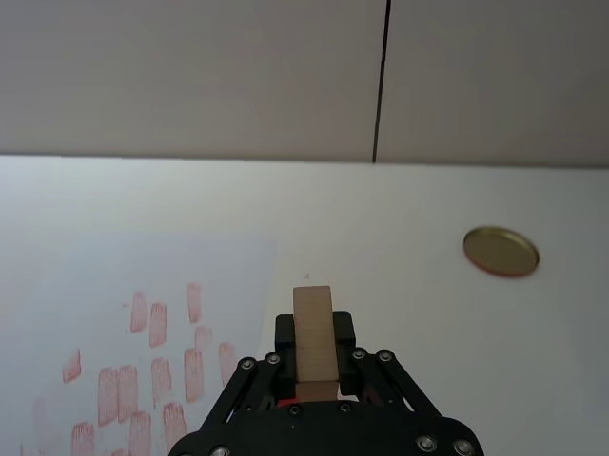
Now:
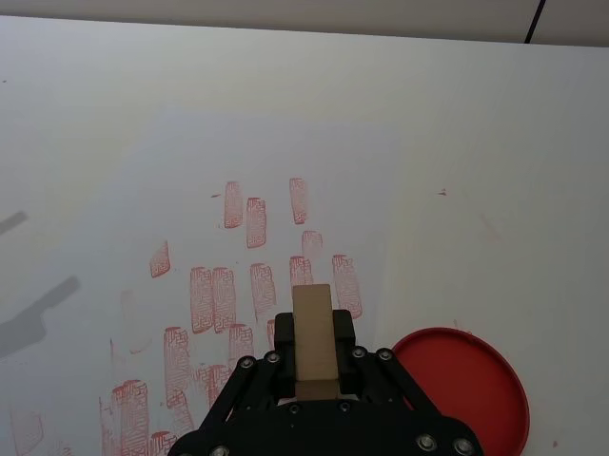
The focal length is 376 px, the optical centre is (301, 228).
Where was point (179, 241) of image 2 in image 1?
[90, 348]
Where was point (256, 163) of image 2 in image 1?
[160, 275]
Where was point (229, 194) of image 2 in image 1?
[136, 302]
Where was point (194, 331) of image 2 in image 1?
[100, 424]
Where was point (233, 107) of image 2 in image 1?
[142, 228]
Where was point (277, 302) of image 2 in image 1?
[172, 389]
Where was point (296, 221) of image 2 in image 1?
[191, 320]
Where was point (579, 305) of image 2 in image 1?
[398, 360]
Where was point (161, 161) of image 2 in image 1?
[76, 280]
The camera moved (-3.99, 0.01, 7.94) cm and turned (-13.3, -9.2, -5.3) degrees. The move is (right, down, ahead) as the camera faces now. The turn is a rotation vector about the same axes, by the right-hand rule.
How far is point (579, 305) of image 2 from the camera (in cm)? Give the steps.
Same point in image 1: (398, 360)
Lens distortion: small
Corrected for the turn = (398, 360) rotated by (13.3, 9.2, 5.3) degrees = (449, 283)
Shift in x = 449 - 579 = -130 px
Pixels from centre = 449 - 301 = 148 px
Depth = (focal length * move right - pixels from centre * move ahead) / shift = (376 * (-3.99) - 148 * 7.94) / (-130) = (-1500.24 - 1175.12) / (-130) = -2675.36 / (-130) = 20.6 cm
